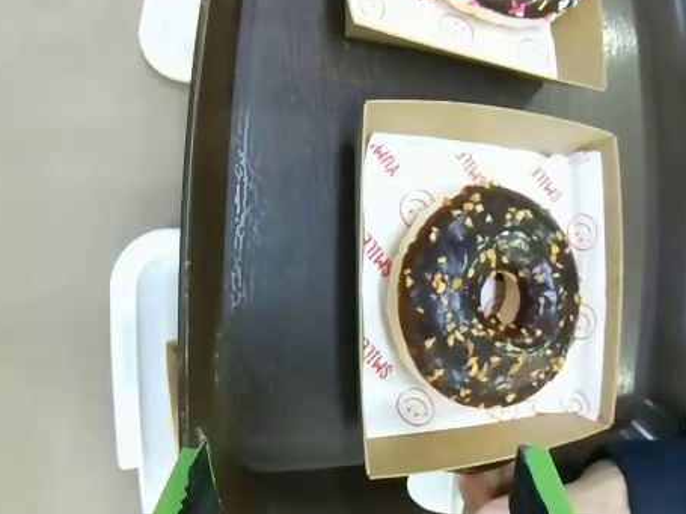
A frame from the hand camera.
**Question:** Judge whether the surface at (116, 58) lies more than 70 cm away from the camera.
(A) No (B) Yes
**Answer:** (A)

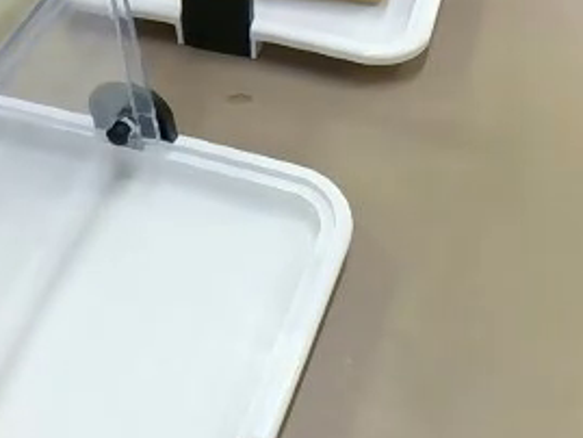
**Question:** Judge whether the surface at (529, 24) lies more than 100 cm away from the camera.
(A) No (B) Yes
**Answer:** (A)

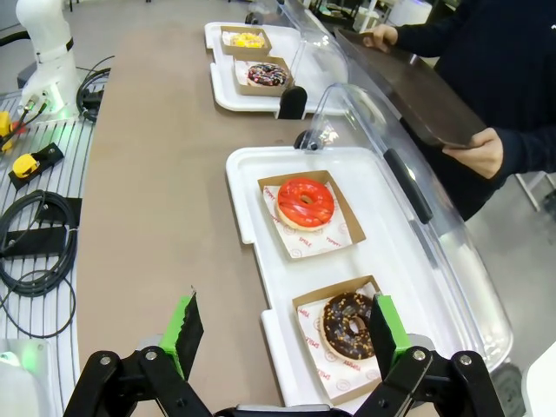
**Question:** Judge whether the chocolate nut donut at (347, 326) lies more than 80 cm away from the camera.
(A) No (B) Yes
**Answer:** (A)

